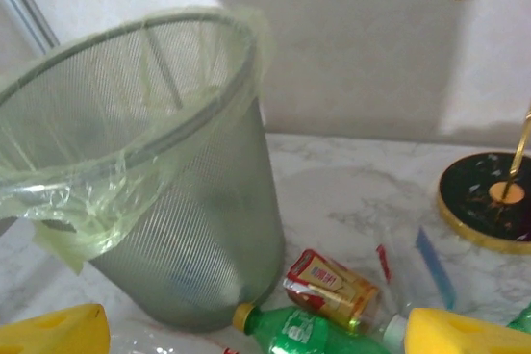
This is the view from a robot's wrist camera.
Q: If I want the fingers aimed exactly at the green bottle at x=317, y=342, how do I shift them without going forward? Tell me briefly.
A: Just 0.056 m right and 0.213 m down.
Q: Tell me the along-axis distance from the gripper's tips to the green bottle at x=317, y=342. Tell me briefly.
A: 0.188 m in the pointing direction.
